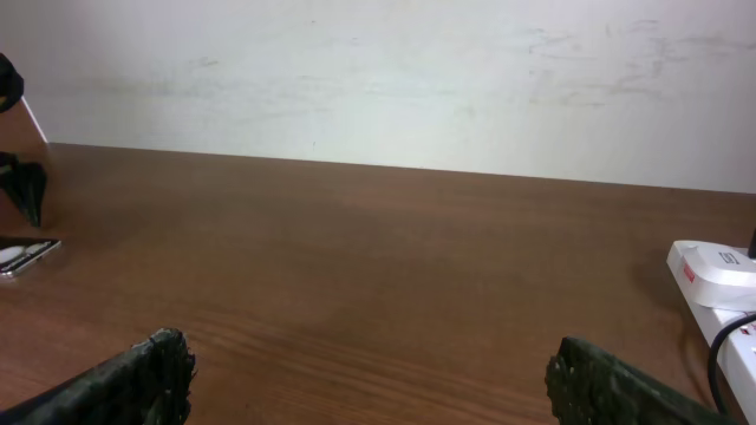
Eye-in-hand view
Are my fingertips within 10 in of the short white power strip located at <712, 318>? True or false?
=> false
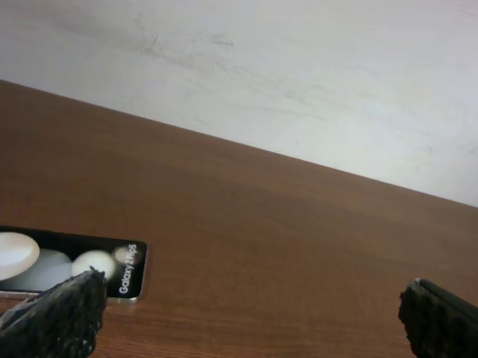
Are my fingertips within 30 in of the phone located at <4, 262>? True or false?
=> true
